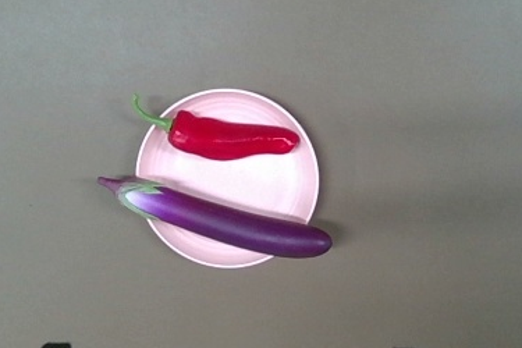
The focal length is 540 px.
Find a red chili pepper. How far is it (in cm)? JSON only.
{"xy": [210, 138], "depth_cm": 55.7}
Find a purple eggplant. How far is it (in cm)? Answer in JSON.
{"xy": [241, 228], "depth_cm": 55.7}
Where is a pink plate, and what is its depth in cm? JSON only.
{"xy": [266, 184], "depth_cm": 60.0}
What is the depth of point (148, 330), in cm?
64.6
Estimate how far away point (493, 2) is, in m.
0.562
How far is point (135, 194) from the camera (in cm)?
54.9
